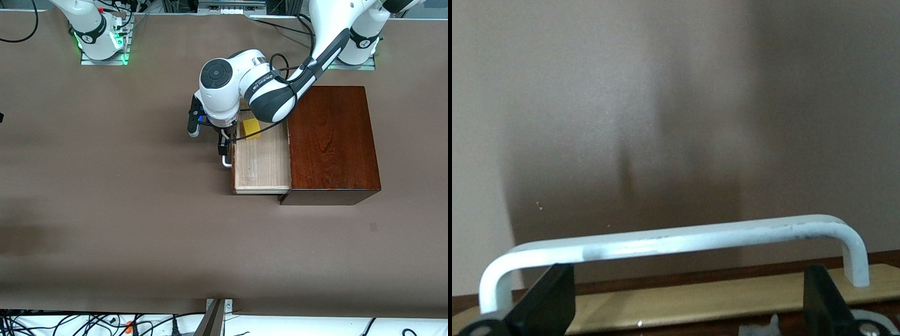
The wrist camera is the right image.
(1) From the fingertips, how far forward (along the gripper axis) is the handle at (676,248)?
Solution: Around 0.3 inches
